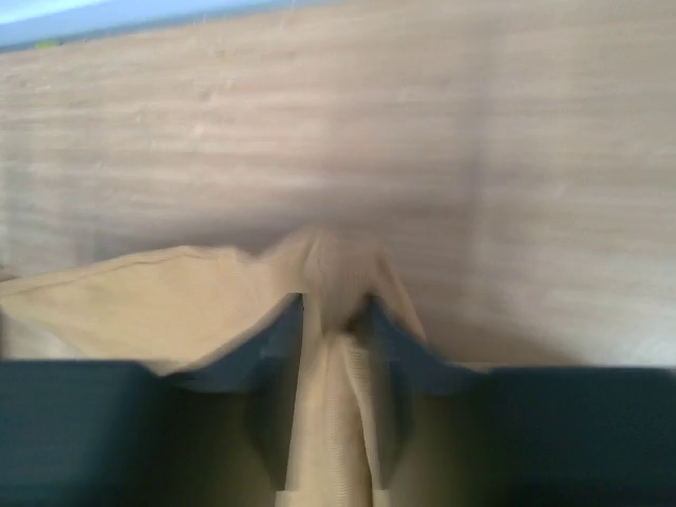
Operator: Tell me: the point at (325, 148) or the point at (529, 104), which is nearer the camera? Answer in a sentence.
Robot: The point at (529, 104) is nearer.
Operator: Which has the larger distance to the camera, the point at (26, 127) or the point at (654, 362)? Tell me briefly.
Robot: The point at (26, 127).
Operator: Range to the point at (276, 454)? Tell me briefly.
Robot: Roughly 0.060 m.
